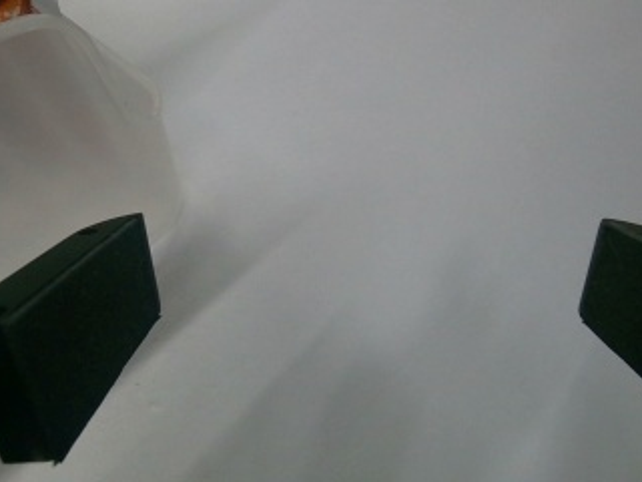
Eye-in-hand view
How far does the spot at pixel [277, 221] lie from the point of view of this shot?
17.8 cm
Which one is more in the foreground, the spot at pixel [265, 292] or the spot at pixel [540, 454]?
the spot at pixel [540, 454]
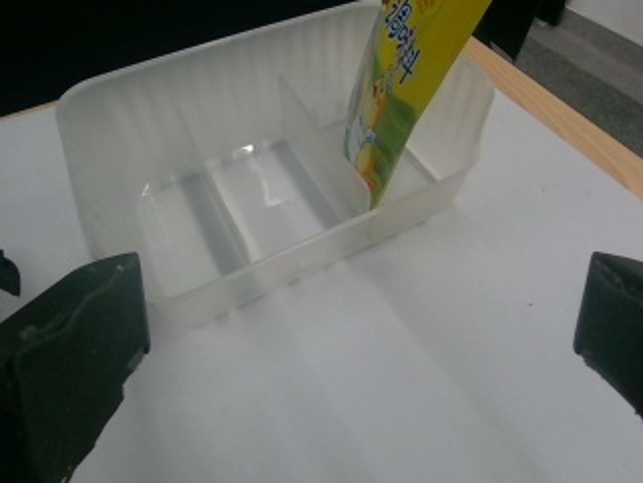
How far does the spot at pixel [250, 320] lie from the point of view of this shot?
27.0 cm
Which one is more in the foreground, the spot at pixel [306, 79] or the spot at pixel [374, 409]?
the spot at pixel [374, 409]
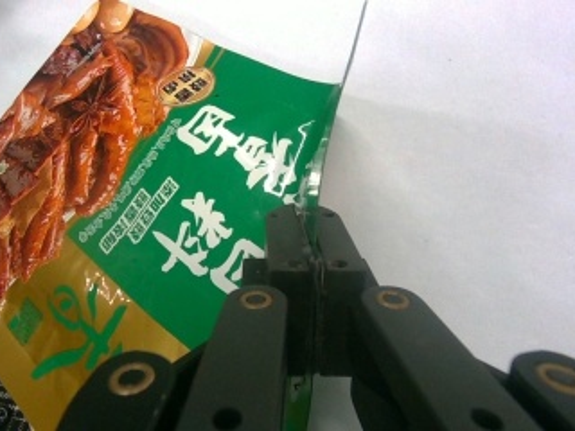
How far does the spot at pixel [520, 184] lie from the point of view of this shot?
12.9 cm
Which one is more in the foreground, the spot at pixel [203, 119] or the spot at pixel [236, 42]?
the spot at pixel [203, 119]
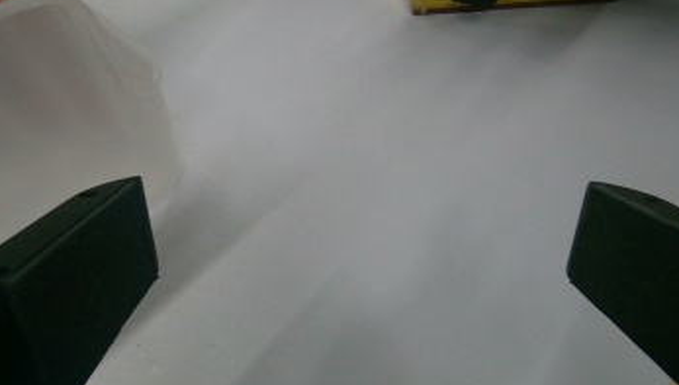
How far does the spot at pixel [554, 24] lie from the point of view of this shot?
24.9 cm
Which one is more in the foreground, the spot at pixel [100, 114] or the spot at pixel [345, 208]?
the spot at pixel [100, 114]
